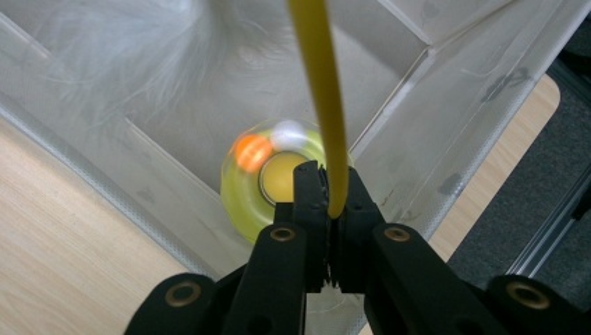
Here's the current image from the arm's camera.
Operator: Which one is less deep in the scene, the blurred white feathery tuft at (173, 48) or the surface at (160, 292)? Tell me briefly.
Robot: That's the surface at (160, 292).
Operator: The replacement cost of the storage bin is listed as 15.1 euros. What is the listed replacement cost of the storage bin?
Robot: 15.1 euros
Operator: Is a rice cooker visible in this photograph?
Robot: No, there is no rice cooker in view.
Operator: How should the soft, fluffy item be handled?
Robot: Gently, with a light grip.
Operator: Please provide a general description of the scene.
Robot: A black gripper holds a yellow, strip-like item above a pale grey bin that rests on a light wood-patterned surface. Inside the bin are a round yellow-green object with orange and white parts and a blurred white feathery tuft. Dark grey flooring is visible at the right.
